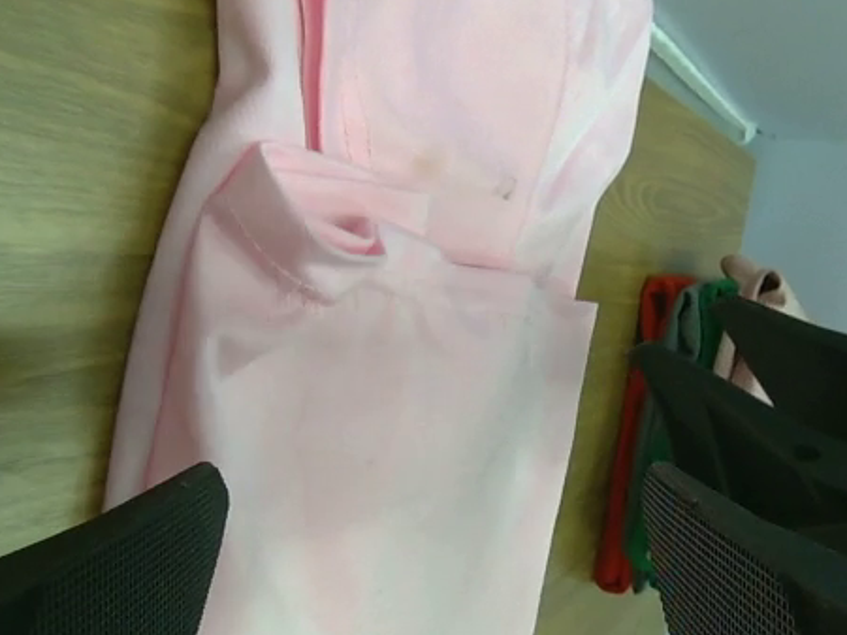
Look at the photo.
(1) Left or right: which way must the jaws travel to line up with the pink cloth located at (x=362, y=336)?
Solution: Left.
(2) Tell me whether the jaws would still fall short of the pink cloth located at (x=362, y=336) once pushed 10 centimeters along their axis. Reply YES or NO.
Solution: NO.
